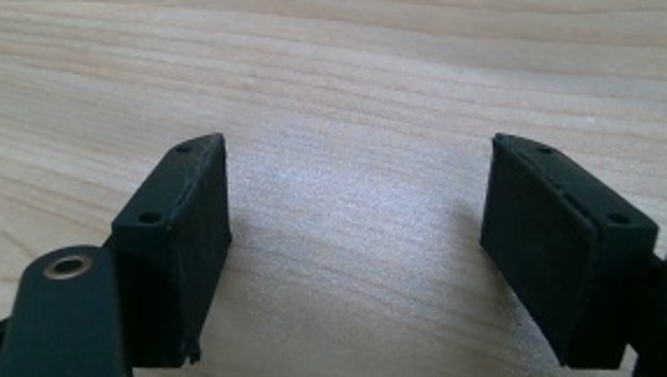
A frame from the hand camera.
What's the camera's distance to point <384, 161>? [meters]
0.117 meters
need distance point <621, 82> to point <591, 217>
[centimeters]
8.0 centimeters
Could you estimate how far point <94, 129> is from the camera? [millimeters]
119 millimeters
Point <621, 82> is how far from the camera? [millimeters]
129 millimeters
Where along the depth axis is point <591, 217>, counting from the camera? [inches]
2.6 inches
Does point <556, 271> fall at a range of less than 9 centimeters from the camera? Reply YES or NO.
YES
